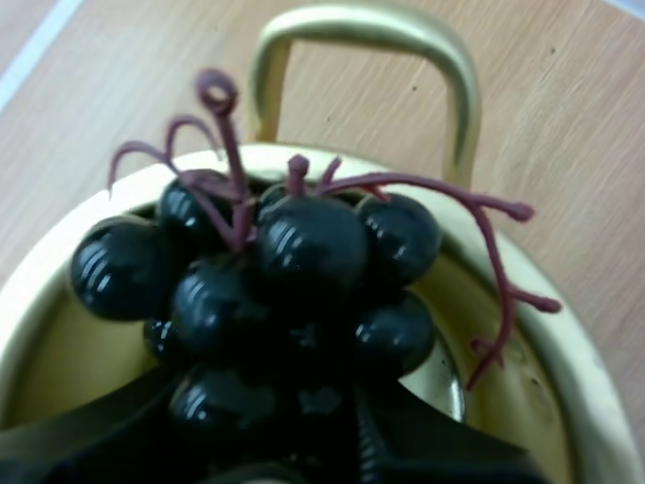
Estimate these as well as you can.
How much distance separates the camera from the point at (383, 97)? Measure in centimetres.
20.7 centimetres
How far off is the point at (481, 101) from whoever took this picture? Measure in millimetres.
197 millimetres
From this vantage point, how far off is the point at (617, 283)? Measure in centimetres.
17.5 centimetres
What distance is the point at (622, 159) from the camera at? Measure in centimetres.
18.3 centimetres
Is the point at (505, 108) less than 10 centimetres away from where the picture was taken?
no
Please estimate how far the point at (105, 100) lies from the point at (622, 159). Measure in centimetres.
28.2 centimetres
